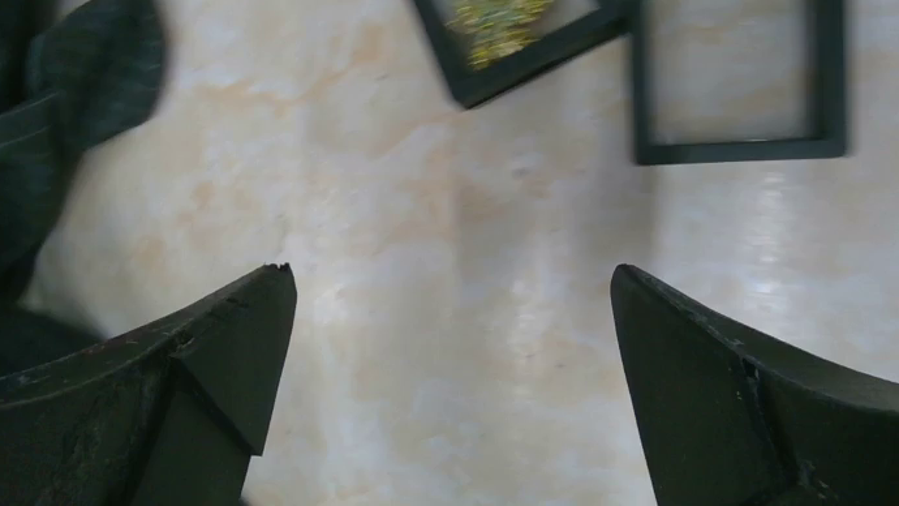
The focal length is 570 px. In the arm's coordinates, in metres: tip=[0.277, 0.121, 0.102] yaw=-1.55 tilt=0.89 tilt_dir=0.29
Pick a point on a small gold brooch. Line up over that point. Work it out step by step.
Small gold brooch: at (502, 3)
Going straight down, the gripper lands at: (516, 242)
Gap right in the picture ≈ -0.004 m
Gap up in the picture ≈ 0.094 m
Picture right, in the arm's axes = (cos(yaw), sin(yaw)) = (cos(-1.55), sin(-1.55)) = (0.021, -1.000)
Picture up, in the arm's axes = (-sin(yaw), cos(yaw)) = (1.000, 0.021)
Move = gap right × picture right + gap up × picture up = -0.004 × (0.021, -1.000) + 0.094 × (1.000, 0.021) = (0.094, 0.006) m
Goal = tip + move = (0.277, 0.121) + (0.094, 0.006) = (0.371, 0.127) m
Length of the move = √(0.094² + 0.006²) = 0.094 m
Lined up before the move (within 0.02 m)? 0.094 ≥ 0.02, so no
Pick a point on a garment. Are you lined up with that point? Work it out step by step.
Garment: at (22, 95)
Going straight down, the gripper lands at: (516, 242)
Gap right in the picture ≈ -0.263 m
Gap up in the picture ≈ 0.068 m
Picture right, in the arm's axes = (cos(yaw), sin(yaw)) = (cos(-1.55), sin(-1.55)) = (0.021, -1.000)
Picture up, in the arm's axes = (-sin(yaw), cos(yaw)) = (1.000, 0.021)
Move = gap right × picture right + gap up × picture up = -0.263 × (0.021, -1.000) + 0.068 × (1.000, 0.021) = (0.062, 0.264) m
Goal = tip + move = (0.277, 0.121) + (0.062, 0.264) = (0.339, 0.385) m
Length of the move = √(0.062² + 0.264²) = 0.271 m
Lined up (within 0.02 m)? 0.271 ≥ 0.02, so no
